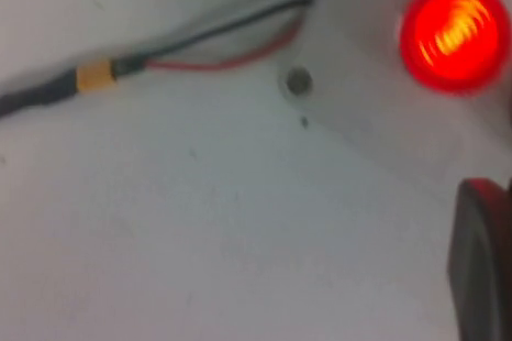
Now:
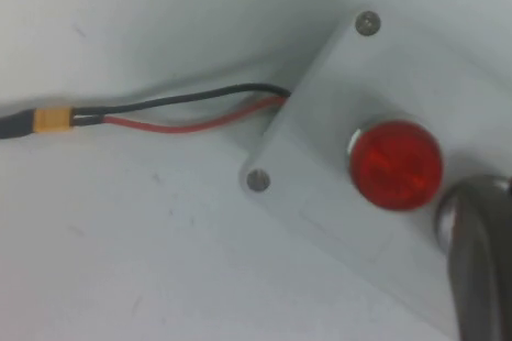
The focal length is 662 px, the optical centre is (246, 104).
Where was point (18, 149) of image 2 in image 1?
[65, 113]
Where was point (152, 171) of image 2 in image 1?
[202, 114]
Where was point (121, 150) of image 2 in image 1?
[167, 97]
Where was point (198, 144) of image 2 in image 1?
[246, 78]
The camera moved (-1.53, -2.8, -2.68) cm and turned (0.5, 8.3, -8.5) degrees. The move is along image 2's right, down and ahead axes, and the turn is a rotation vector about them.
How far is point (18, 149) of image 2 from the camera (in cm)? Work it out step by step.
In image 1: (65, 113)
Lens distortion: small
Corrected for the turn = (65, 113) rotated by (-0.5, -8.3, 8.5) degrees = (-42, 84)
Disparity in y = 84 - 149 = -65 px
Pixels from centre = 84 - 104 = -20 px
Depth = (focal length * move down - pixels from centre * move ahead) / disparity = (662 * (-2.8) - (-20) * (-2.68)) / (-65) = (-1853.6 - 53.6) / (-65) = -1907.2 / (-65) = 29.3 cm
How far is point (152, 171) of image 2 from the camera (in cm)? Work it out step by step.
In image 1: (202, 114)
Lens distortion: small
Corrected for the turn = (202, 114) rotated by (-0.5, -8.3, 8.5) degrees = (103, 106)
Disparity in y = 106 - 171 = -65 px
Pixels from centre = 106 - 104 = 2 px
Depth = (focal length * move down - pixels from centre * move ahead) / disparity = (662 * (-2.8) - 2 * (-2.68)) / (-65) = (-1853.6 - (-5.36)) / (-65) = -1848.24 / (-65) = 28.4 cm
